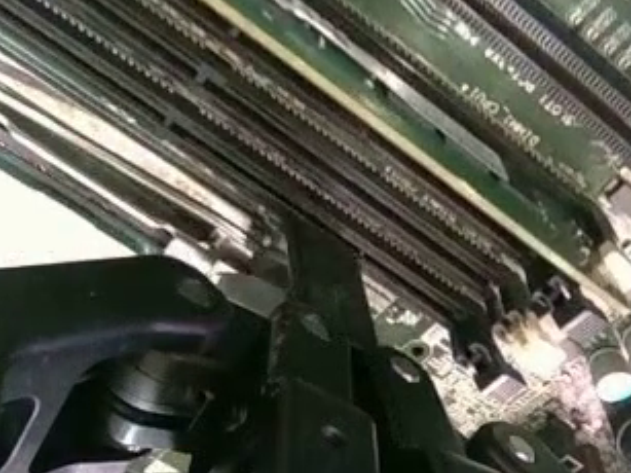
1. Depth to pixel column 198, row 229, please. Round it. Write numbers in words.
six inches
2. the depth at pixel column 424, row 428? Round it. Write numbers in words.
four inches
3. Need depth of pixel column 338, row 179 from the camera. Round it. Write numbers in words.
six inches
4. I want to know how far pixel column 112, row 165 is from the camera. Round it. Write numbers in words.
six inches
